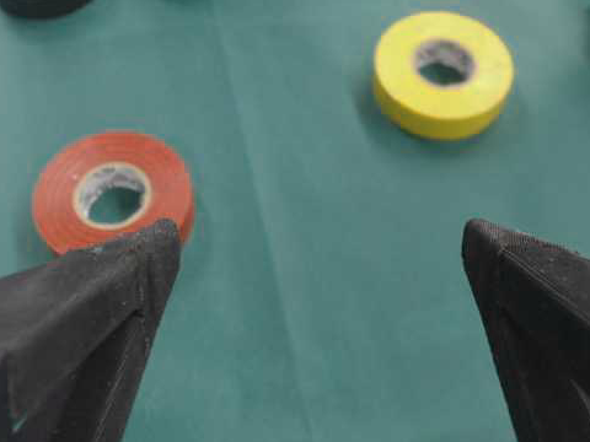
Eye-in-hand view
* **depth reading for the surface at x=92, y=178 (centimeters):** 38.5
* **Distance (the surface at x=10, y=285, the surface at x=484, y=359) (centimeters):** 27.9
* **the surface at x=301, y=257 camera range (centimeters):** 38.4
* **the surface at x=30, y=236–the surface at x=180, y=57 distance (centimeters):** 13.2
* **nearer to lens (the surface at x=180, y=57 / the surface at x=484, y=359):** surface at x=484, y=359
